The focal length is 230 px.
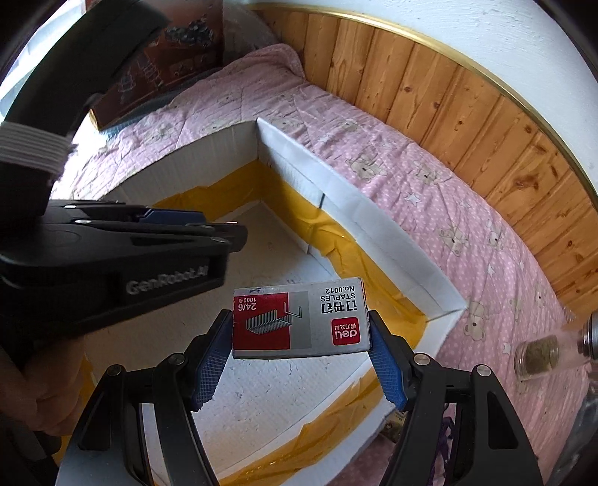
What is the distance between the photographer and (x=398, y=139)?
1.270 feet

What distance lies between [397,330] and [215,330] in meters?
0.155

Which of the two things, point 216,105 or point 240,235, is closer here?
point 240,235

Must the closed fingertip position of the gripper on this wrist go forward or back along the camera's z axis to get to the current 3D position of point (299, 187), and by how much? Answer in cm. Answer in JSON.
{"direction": "forward", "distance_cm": 5.7}

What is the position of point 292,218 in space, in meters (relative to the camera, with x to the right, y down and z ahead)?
(-0.006, -0.034, 0.228)

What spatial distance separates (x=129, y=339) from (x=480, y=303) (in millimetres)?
442

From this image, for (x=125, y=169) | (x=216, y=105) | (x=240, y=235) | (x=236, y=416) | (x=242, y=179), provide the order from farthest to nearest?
1. (x=216, y=105)
2. (x=125, y=169)
3. (x=242, y=179)
4. (x=236, y=416)
5. (x=240, y=235)

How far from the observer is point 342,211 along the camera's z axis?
0.526 ft

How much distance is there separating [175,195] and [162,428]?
18.1 cm

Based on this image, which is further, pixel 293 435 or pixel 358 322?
pixel 293 435

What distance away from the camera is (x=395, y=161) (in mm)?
354

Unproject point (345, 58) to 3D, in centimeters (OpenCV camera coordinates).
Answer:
(10.5, -43.3, 36.8)

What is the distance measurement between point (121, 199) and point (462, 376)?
23.0 centimetres

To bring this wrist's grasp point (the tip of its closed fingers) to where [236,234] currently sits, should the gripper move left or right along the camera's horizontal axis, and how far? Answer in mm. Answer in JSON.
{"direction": "left", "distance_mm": 40}

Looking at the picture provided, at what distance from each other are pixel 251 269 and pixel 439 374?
20.2 cm

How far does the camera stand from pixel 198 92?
401 millimetres

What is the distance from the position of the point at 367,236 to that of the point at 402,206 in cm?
18.9

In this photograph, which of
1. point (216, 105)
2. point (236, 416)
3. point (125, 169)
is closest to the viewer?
point (236, 416)

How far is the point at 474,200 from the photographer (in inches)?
13.05

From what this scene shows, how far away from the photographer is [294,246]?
0.252 metres

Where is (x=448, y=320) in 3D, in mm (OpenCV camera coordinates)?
(95, 43, 119)

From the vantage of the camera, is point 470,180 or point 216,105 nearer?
point 470,180

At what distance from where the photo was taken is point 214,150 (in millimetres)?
171

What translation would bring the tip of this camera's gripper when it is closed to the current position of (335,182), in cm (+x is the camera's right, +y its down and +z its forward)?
(2.4, -8.4, 2.1)

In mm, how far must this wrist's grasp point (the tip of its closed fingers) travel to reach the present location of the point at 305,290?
24

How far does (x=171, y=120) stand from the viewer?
362 millimetres

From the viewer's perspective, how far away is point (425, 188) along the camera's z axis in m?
0.330
